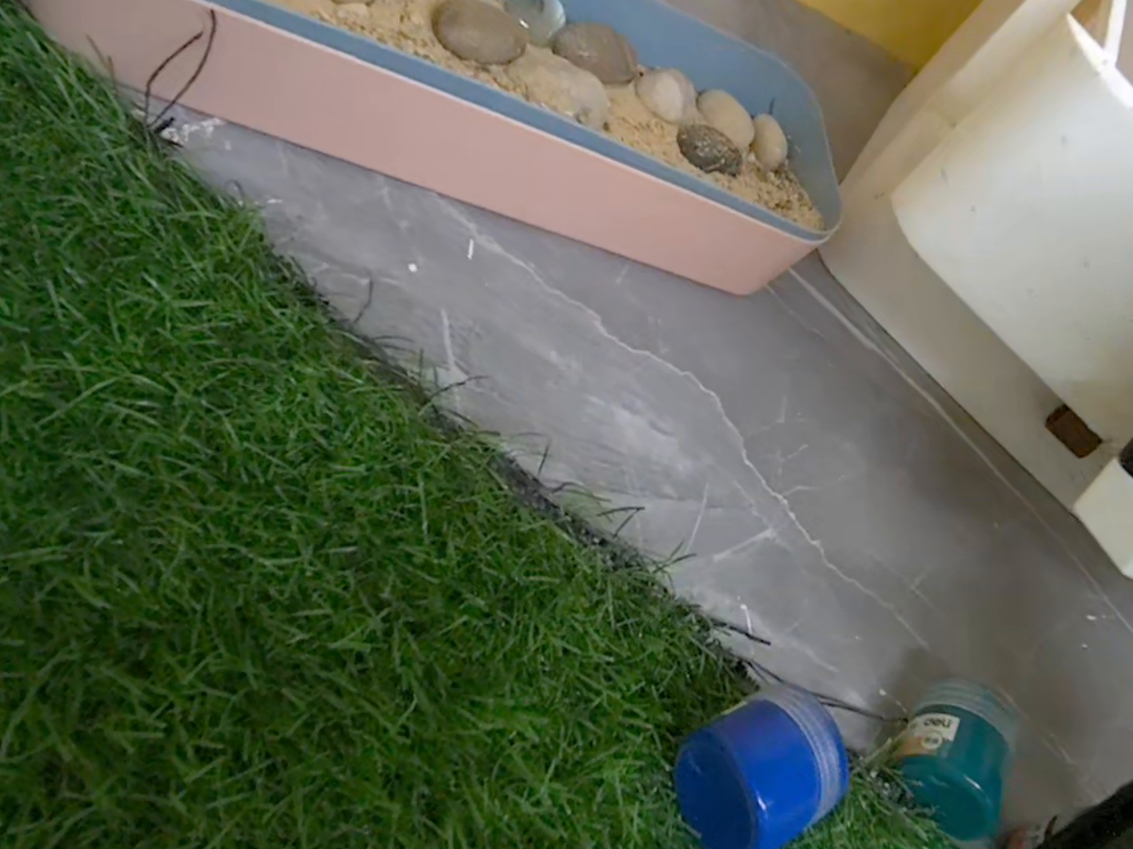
Exceeds 18 millimetres in width: the blue paint can seen at 760,767?
A. Yes
B. No
Answer:
A
